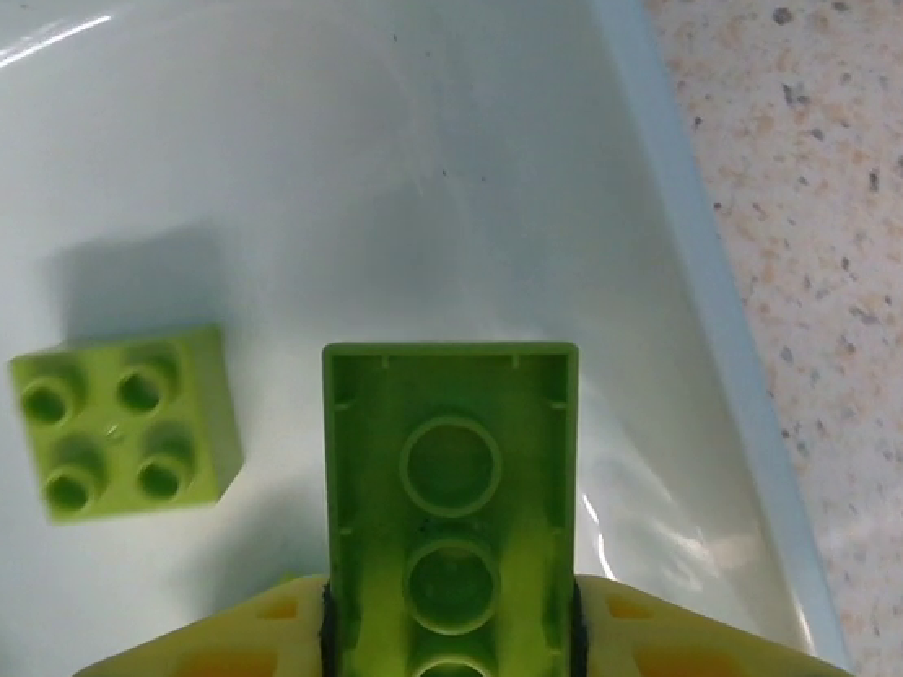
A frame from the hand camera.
**Question:** If the green square lego at (124, 423) were slid sideways to the nearer side edge of the photo, which edge would it reach, left or right?
Options: right | left
**Answer:** left

**Question:** If something were placed exactly halfway between the green square lego at (124, 423) and the green oblong lego at (451, 500), would it appear to the right of the green square lego at (124, 423)?
Options: no | yes
**Answer:** yes

**Question:** To reach the white container at (685, 272) from the image centre, should the gripper move away from or towards the image's right edge?
Options: towards | away from
**Answer:** towards

